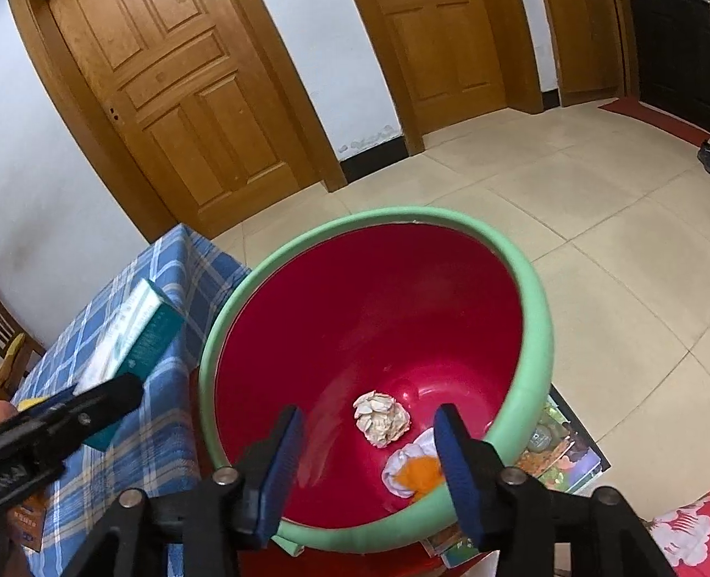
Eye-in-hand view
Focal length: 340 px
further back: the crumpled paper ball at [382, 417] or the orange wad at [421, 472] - The crumpled paper ball.
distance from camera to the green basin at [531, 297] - 14.6cm.
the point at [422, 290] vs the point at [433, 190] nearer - The point at [422, 290].
